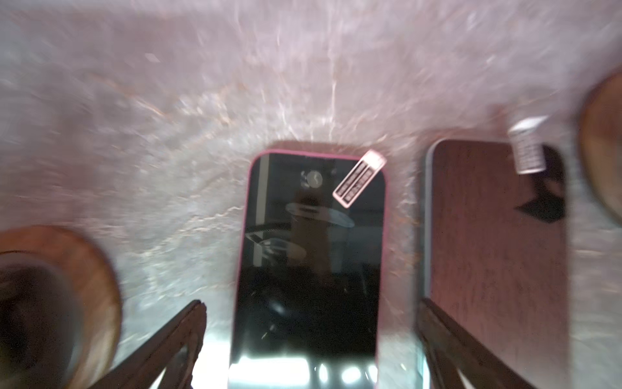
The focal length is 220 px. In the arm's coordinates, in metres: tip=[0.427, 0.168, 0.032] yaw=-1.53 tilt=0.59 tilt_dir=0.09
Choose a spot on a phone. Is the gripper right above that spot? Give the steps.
Phone: at (305, 316)
Spot straight below the gripper: (305, 303)
Offset right in the image: about 0.000 m
Offset up in the image: about -0.006 m
Image right, in the arm's axes = (cos(yaw), sin(yaw)) = (cos(-1.53), sin(-1.53)) = (0.041, -0.999)
Image up, in the arm's axes = (-sin(yaw), cos(yaw)) = (0.999, 0.041)
Move = offset right * image right + offset up * image up = 0.000 * (0.041, -0.999) + (-0.006) * (0.999, 0.041) = (-0.006, 0.000) m
Target = tip + move = (0.427, 0.168) + (-0.006, 0.000) = (0.421, 0.168) m
Distance to move = sqrt((-0.006)^2 + 0.000^2) = 0.006 m
Lined up (within 0.02 m)? 0.006 < 0.02, so yes
